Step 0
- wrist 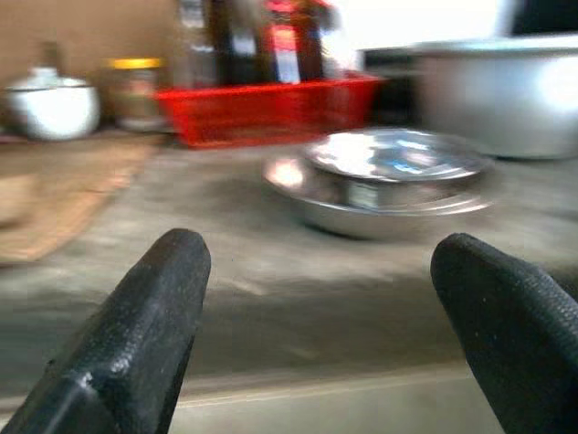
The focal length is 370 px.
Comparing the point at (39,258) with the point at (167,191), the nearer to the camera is the point at (39,258).
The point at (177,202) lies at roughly 36.4 cm from the camera.
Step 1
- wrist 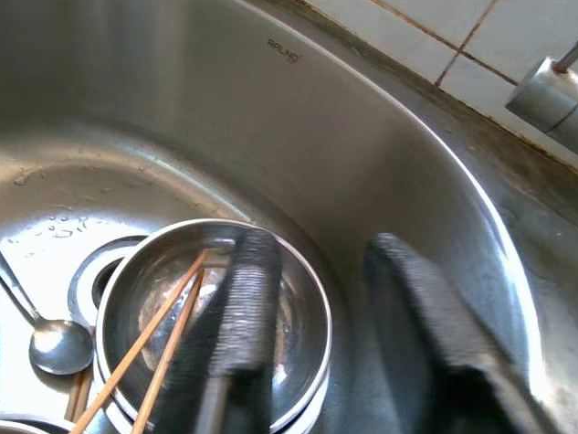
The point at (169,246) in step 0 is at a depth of 8.6 cm.
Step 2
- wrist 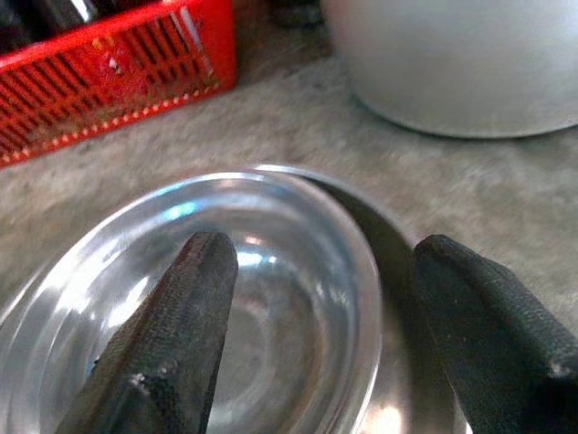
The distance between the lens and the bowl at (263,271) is 17.9 cm.
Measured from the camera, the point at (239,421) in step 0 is 29.0 cm away.
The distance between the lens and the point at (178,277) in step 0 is 7.8 cm.
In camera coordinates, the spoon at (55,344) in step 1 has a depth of 27.9 cm.
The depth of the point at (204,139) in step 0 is 54.5 cm.
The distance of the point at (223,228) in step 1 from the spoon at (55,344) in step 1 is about 15.1 cm.
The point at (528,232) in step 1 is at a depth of 23.0 cm.
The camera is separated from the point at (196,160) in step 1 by 40.8 cm.
